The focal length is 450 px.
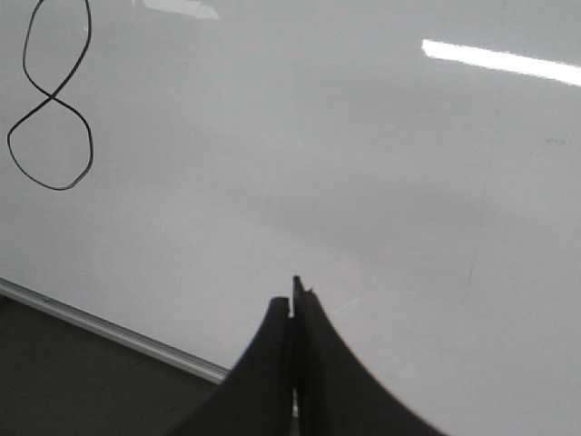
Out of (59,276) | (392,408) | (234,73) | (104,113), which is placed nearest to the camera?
(392,408)

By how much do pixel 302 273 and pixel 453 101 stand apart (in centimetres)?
16.2

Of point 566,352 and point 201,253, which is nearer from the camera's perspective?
point 566,352

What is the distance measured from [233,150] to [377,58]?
121 millimetres

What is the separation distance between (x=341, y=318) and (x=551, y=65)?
0.708 ft

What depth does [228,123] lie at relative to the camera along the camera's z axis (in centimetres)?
33.0

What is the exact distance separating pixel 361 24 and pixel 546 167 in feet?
0.464

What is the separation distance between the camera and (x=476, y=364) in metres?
0.317

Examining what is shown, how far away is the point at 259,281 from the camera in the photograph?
359 millimetres

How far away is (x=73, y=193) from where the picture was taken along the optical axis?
1.311 feet

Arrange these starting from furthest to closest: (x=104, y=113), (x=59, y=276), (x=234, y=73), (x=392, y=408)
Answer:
(x=59, y=276) → (x=104, y=113) → (x=234, y=73) → (x=392, y=408)

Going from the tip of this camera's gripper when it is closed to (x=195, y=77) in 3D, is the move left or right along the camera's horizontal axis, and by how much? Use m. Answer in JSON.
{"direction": "left", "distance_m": 0.070}

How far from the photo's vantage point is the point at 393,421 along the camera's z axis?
0.063 metres

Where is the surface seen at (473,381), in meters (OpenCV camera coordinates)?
(0.133, 0.124, 0.322)

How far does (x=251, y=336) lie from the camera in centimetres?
37.8

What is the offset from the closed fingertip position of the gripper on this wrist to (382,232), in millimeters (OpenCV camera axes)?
(64, -14, 197)

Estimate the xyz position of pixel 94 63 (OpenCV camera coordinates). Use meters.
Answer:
(-0.152, -0.114, 0.356)

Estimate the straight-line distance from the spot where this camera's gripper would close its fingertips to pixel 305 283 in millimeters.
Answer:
231

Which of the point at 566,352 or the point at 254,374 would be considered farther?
the point at 566,352

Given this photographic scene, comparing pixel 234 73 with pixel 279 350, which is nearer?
pixel 279 350

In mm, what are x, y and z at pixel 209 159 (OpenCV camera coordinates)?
(-60, -37, 344)

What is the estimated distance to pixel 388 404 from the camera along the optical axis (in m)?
0.068

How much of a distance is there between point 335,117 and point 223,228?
0.126 metres

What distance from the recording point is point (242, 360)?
0.083 metres

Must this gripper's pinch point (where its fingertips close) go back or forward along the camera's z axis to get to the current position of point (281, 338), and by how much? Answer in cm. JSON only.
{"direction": "back", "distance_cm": 2.7}

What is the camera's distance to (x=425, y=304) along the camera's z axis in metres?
0.318

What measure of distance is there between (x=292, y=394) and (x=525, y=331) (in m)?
0.269
